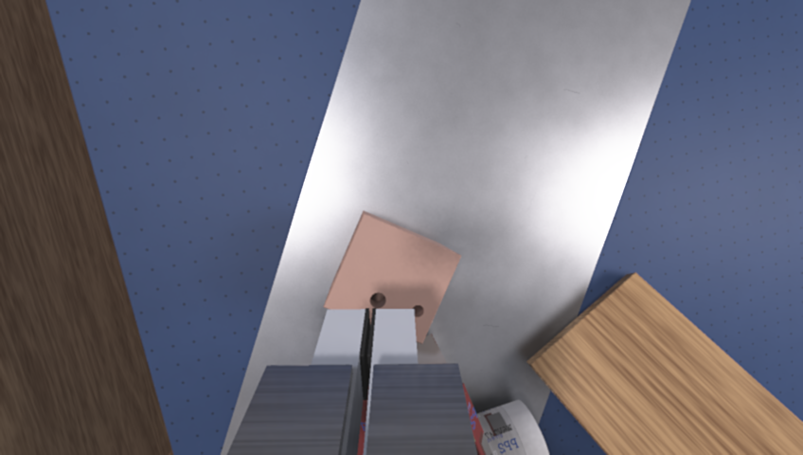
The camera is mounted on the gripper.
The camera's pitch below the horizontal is 81°.
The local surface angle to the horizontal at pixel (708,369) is 27°.
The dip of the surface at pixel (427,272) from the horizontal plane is 0°.
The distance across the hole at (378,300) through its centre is 1 cm.
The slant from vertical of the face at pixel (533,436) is 52°.
